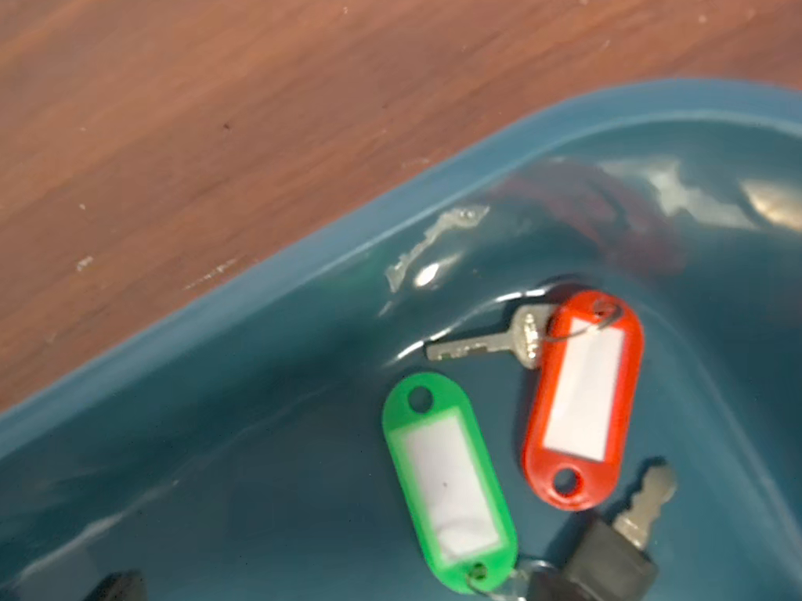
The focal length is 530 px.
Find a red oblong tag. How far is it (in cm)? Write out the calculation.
Pixel: (591, 352)
Edge pixels: (537, 391), (631, 410)
Apparent size = √((631 − 537)² + (410 − 391)²) = 96 px
Actual size ≈ 2.0 cm
Depth = focal length × actual size / apparent size = 530 × 2.0 / 96 = 11.0 cm
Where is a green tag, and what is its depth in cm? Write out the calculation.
Pixel: (460, 518)
Edge pixels: (406, 497), (492, 468)
Apparent size = √((492 − 406)² + (497 − 468)²) = 91 px
Actual size ≈ 2.0 cm
Depth = focal length × actual size / apparent size = 530 × 2.0 / 91 = 11.6 cm
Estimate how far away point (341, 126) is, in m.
0.15
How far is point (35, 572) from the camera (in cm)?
13.1
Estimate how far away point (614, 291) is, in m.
0.12
